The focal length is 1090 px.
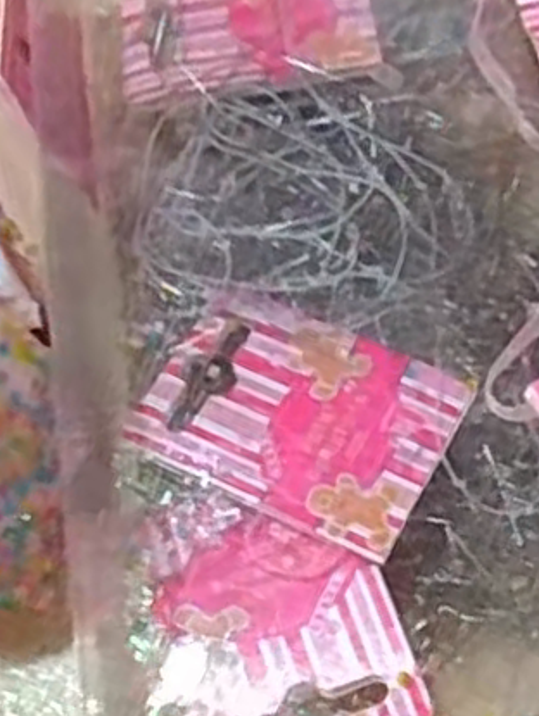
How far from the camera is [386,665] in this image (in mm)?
194

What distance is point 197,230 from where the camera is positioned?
0.251 m

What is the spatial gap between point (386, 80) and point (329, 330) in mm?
65

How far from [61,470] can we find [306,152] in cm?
9.0

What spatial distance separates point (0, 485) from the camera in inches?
8.07

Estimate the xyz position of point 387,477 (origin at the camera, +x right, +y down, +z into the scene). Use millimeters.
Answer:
(23, 23, 211)

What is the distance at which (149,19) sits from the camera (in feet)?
0.917

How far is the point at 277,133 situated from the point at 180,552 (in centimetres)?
9.9

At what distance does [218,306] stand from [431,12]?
0.098m

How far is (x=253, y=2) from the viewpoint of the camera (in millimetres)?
276

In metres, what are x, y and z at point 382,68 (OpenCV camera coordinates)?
(0.026, -0.064, 0.258)

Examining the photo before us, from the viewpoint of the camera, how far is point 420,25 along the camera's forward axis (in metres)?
0.277

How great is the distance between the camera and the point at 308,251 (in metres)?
0.241

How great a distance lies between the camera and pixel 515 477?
0.220 m

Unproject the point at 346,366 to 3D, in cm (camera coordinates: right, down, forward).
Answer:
(1.6, 0.2, 22.6)

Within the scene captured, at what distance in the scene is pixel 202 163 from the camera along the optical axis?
257 millimetres

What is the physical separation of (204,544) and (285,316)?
0.170 ft
